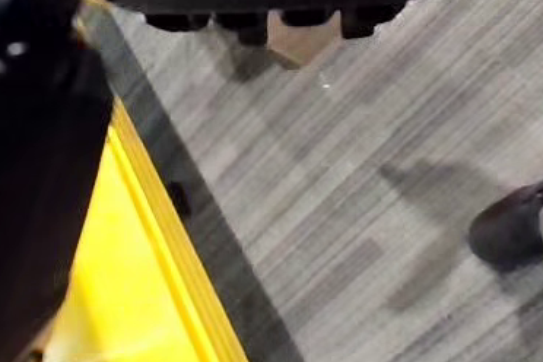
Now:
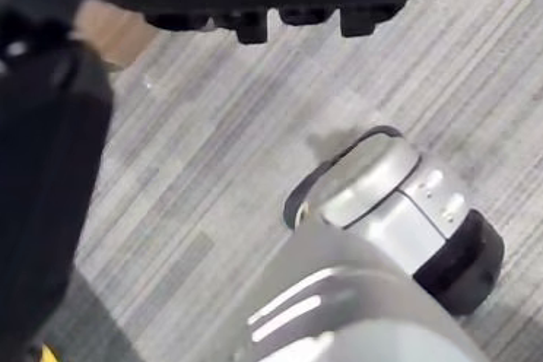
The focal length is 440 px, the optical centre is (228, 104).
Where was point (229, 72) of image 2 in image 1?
[412, 77]
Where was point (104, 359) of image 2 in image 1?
[262, 344]
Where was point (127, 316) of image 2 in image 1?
[288, 307]
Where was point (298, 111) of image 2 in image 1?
[493, 125]
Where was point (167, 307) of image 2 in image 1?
[327, 307]
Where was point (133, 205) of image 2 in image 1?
[299, 201]
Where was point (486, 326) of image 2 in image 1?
out of view
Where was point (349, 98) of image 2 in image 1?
out of view
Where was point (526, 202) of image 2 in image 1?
out of view
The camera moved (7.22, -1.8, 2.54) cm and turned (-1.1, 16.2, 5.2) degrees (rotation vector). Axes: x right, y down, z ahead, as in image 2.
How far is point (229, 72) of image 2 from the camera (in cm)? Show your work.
Match in image 1: (412, 77)
Lens distortion: small
Without the rotation = (412, 77) rotated by (1.1, -16.2, -5.2) degrees = (275, 61)
Disparity in x = 275 − 229 = 46 px
Pixels from centre = 275 − 228 = 47 px
Depth = (focal length × move right − pixels from centre × move ahead) ÷ disparity = (440 × 7.22 − 47 × 2.54) ÷ 46 = (3176.8 − 119.38) ÷ 46 = 3057.42 ÷ 46 = 66.5 cm
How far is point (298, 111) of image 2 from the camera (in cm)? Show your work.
Match in image 1: (493, 125)
Lens distortion: small
Without the rotation = (493, 125) rotated by (1.1, -16.2, -5.2) degrees = (345, 98)
Disparity in x = 345 − 298 = 47 px
Pixels from centre = 345 − 228 = 117 px
Depth = (focal length × move right − pixels from centre × move ahead) ÷ disparity = (440 × 7.22 − 117 × 2.54) ÷ 47 = (3176.8 − 297.18) ÷ 47 = 2879.62 ÷ 47 = 61.3 cm
